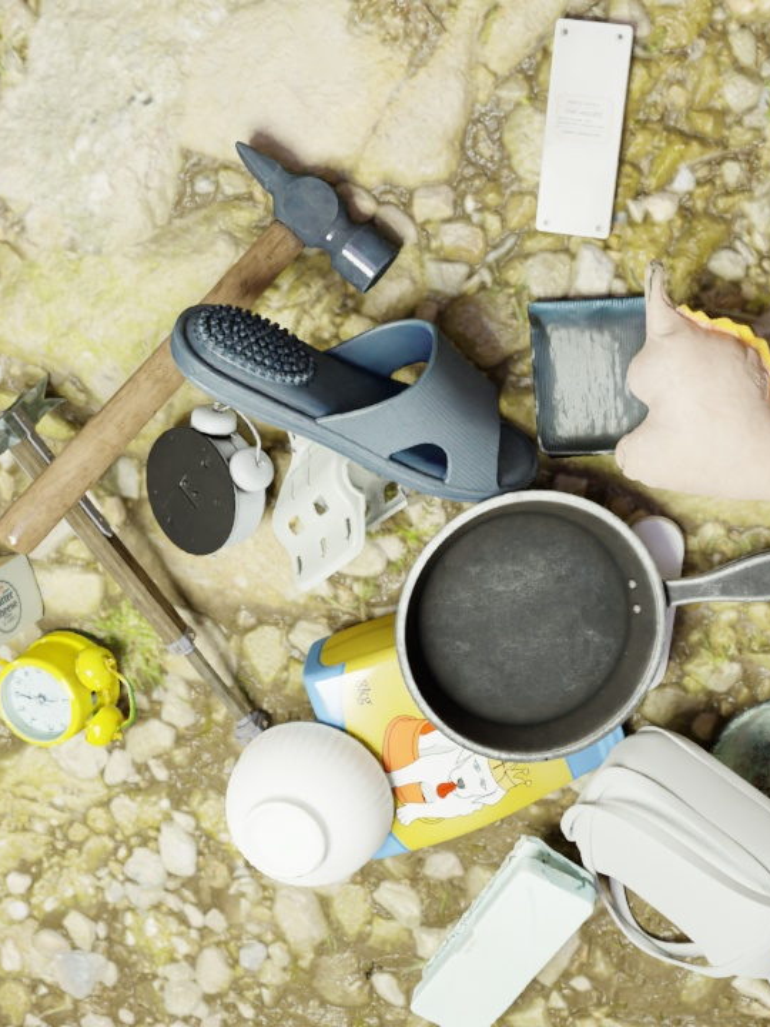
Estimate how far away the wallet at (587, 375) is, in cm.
90.9
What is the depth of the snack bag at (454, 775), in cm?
96.5
